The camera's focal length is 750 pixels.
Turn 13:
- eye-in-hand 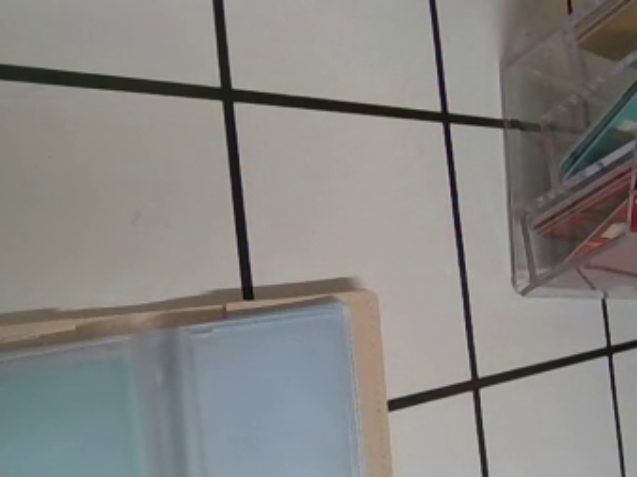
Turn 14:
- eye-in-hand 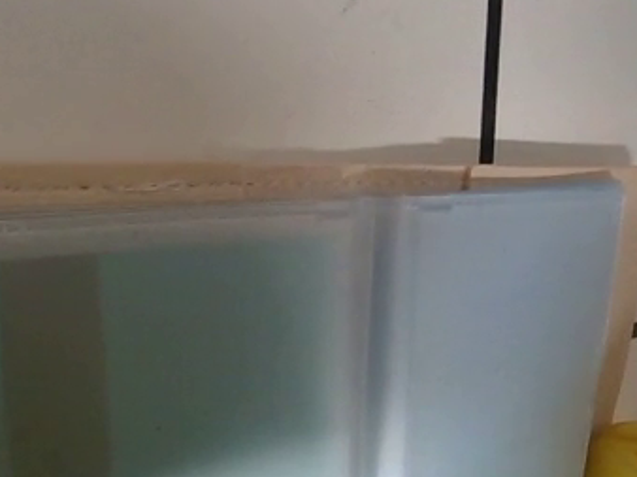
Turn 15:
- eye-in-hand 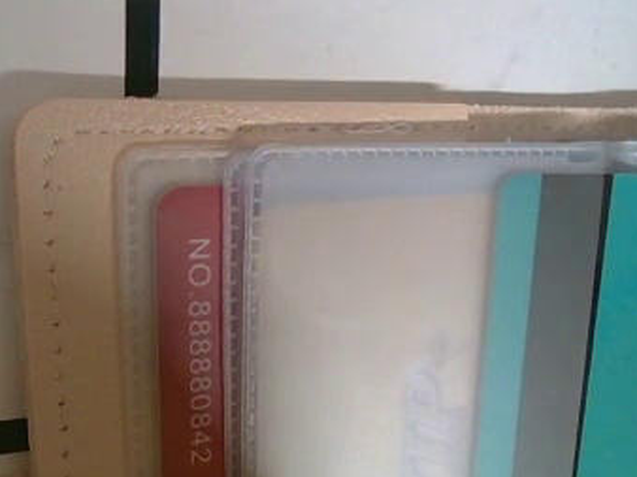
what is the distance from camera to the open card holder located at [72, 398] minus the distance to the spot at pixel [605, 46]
about -0.038 meters

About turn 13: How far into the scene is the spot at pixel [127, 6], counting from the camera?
about 0.200 meters

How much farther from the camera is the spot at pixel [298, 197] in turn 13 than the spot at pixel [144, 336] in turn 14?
0.135 meters

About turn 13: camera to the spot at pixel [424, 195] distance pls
about 0.271 meters

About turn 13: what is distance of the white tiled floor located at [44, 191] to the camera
about 0.178 meters

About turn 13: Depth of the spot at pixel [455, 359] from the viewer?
about 0.271 meters

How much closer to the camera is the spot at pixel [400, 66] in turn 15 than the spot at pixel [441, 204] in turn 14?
0.025 meters

